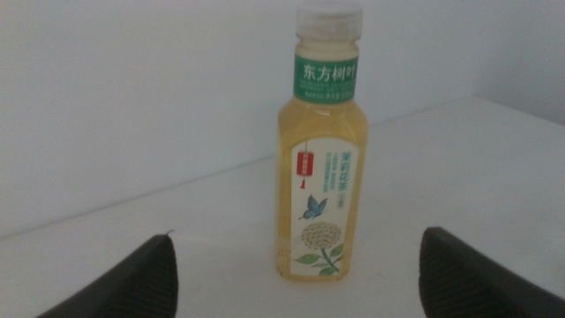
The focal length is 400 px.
To be level with the tea bottle at (320, 154), the gripper must still advance 0.139 m.
The side of the gripper that the tea bottle at (320, 154) is on is the right.
